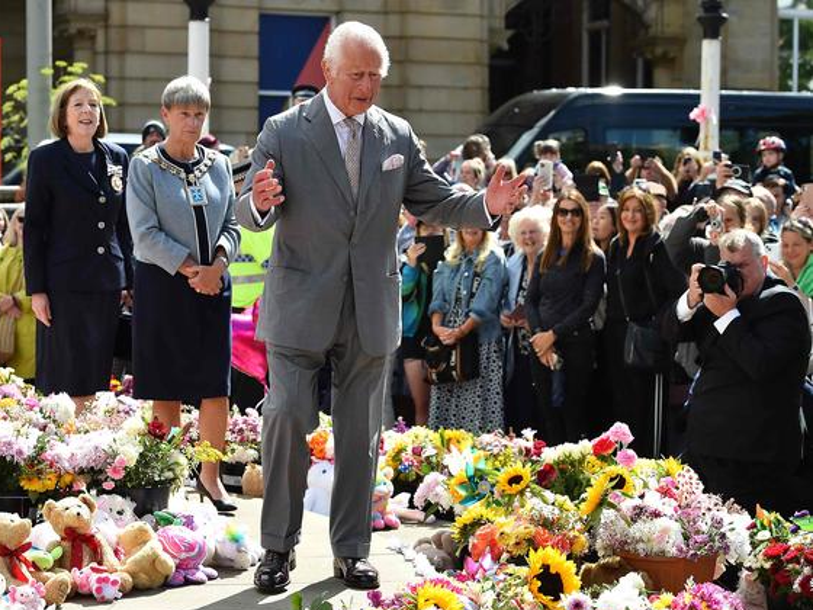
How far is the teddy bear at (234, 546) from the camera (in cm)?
1284.3
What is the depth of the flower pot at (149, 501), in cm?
1343.9
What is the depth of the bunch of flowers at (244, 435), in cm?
1664.2
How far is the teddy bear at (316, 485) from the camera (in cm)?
1560.0
